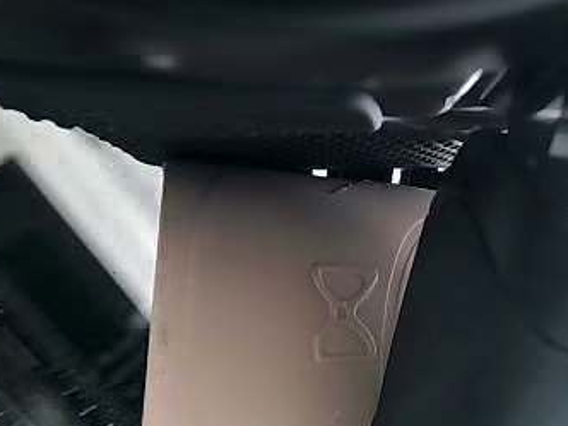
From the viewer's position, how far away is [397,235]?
91 millimetres

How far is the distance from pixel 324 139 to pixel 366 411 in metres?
0.048

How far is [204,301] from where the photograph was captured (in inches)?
3.53

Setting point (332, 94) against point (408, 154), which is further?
point (408, 154)

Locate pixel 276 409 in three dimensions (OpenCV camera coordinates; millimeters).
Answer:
(-1, 35, 88)

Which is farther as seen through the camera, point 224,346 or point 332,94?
point 224,346

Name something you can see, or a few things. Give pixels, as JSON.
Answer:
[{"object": "pink mug", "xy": [269, 365]}]

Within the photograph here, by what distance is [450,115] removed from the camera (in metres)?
0.069

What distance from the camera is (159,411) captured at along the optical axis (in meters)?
0.089

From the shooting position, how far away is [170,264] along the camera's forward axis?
91mm

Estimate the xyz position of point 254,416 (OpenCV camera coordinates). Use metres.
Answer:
(-0.005, 0.036, 0.088)

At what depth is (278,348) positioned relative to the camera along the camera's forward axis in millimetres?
89

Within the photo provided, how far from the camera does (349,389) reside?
8.8cm

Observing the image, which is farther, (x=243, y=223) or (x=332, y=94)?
(x=243, y=223)

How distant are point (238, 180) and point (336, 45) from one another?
45 millimetres

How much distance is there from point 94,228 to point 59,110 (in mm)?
540

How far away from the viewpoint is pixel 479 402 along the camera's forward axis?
0.205 ft

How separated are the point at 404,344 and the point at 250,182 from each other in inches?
1.53
